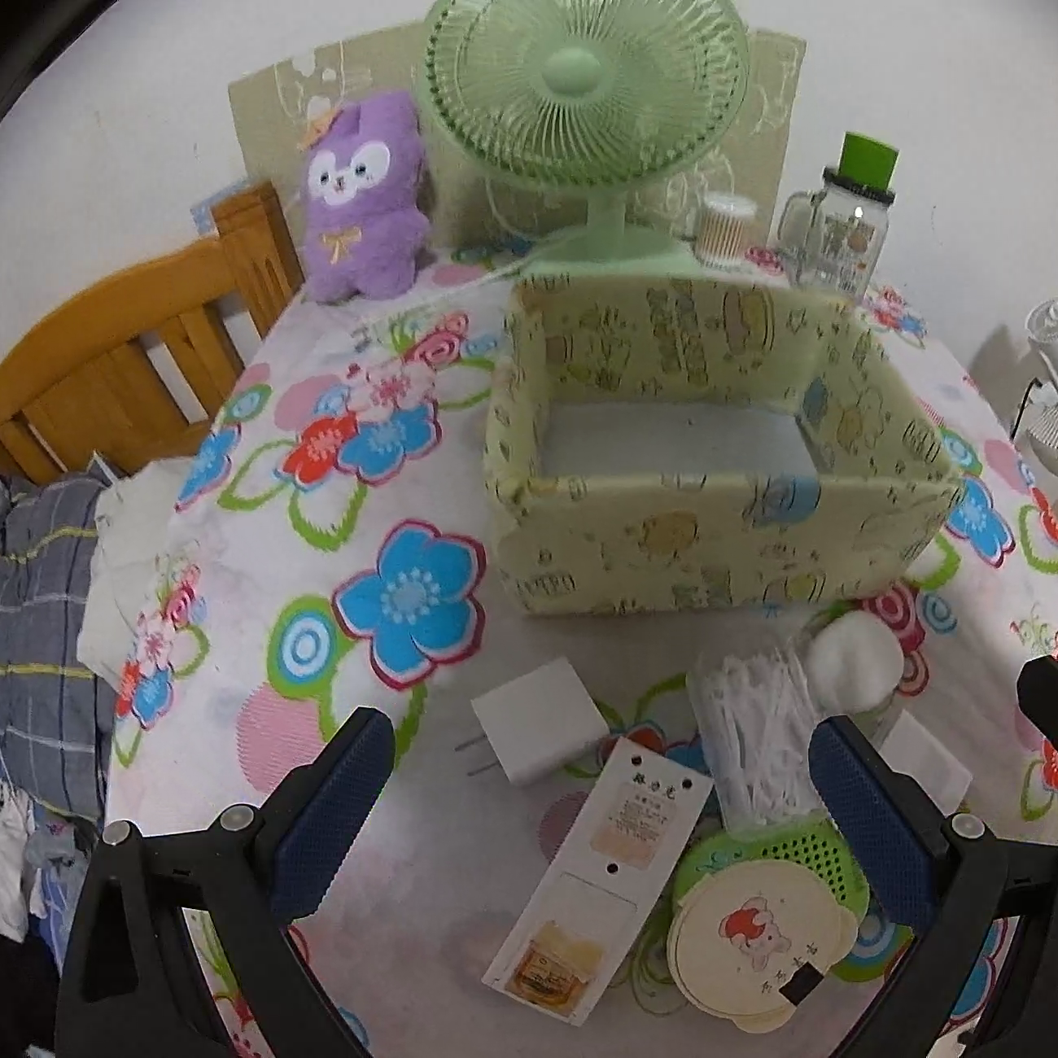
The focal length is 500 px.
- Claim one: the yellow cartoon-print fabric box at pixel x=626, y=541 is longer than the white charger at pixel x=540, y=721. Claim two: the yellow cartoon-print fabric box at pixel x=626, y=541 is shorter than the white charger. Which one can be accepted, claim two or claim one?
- Claim one
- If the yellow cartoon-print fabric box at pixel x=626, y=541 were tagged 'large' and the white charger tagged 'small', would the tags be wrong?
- No
